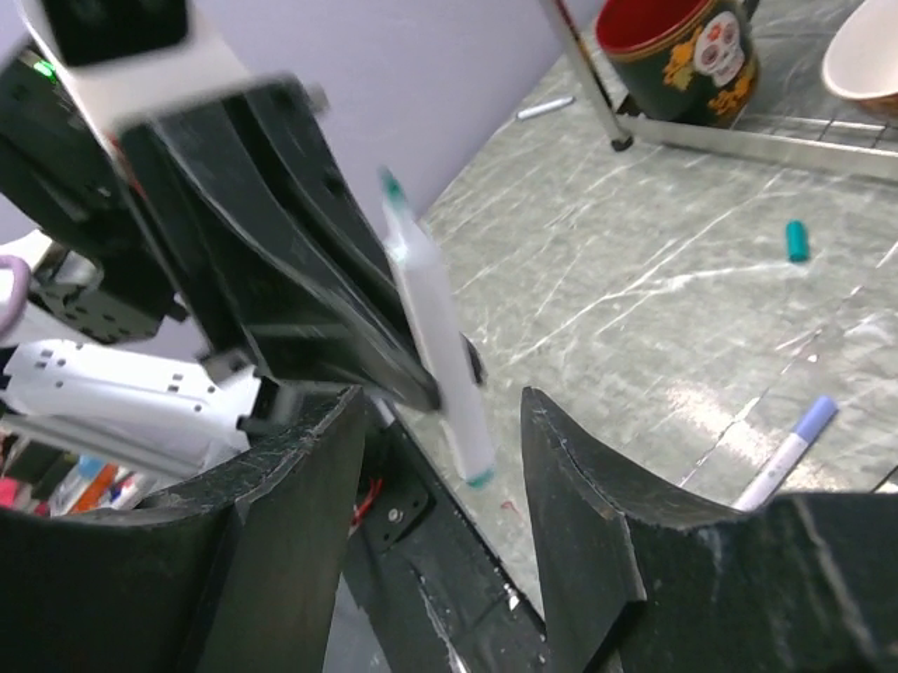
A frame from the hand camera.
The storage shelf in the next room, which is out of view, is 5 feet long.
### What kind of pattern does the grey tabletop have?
Marble-like, with white veins

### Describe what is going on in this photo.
A black robot gripper is holding a white marker with teal ends above a grey marbled surface, while another gripper's dark jaws show in the foreground. Another marker, a loose teal cap and a metal rack with a mug and a bowl are also on the surface. Robot parts and assorted clutter are visible on the left.

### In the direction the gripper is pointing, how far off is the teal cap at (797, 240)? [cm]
Approx. 23.0 centimetres.

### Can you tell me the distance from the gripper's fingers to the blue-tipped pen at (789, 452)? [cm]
Approx. 28.2 centimetres.

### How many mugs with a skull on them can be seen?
One

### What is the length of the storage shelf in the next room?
The storage shelf is 5 feet long.

